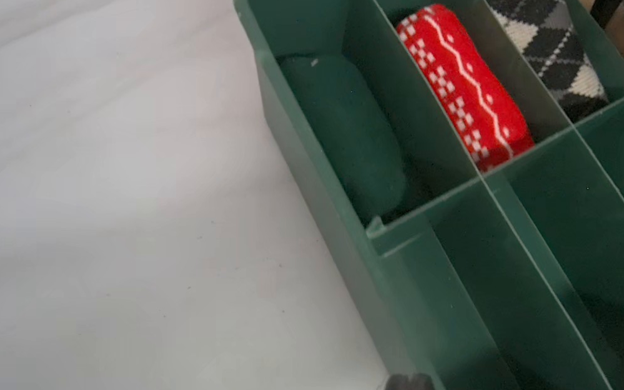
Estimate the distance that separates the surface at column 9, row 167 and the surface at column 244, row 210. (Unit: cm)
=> roughly 10.3 centimetres
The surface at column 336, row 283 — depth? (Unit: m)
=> The depth is 0.215 metres.
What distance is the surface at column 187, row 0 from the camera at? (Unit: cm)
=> About 26.8 centimetres.
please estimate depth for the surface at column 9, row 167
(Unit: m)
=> Roughly 0.227 metres.
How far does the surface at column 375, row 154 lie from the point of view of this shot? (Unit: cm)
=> Roughly 21.8 centimetres.
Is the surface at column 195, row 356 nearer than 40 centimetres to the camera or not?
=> yes
